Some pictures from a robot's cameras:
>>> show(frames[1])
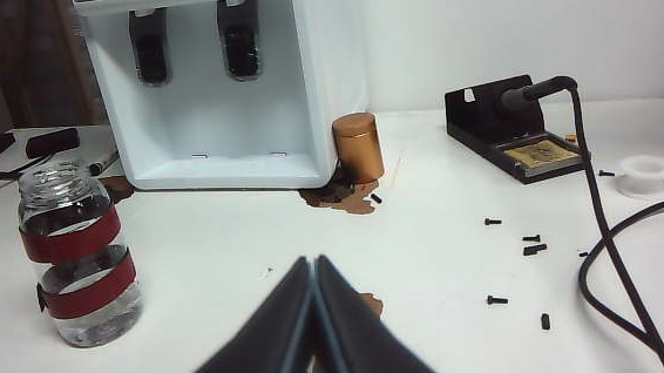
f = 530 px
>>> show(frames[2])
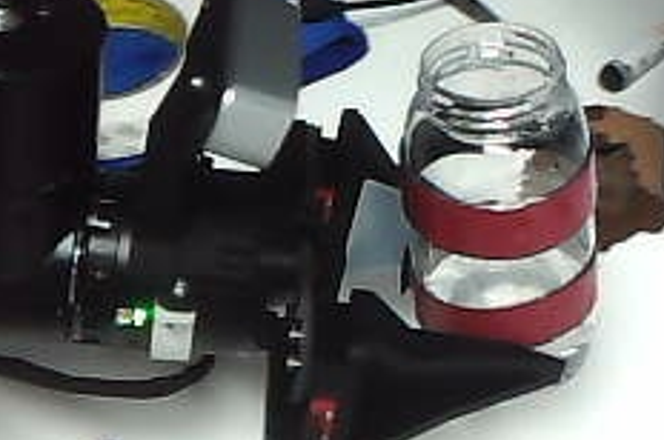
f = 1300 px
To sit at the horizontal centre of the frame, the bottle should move left.
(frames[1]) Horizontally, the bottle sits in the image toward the left.
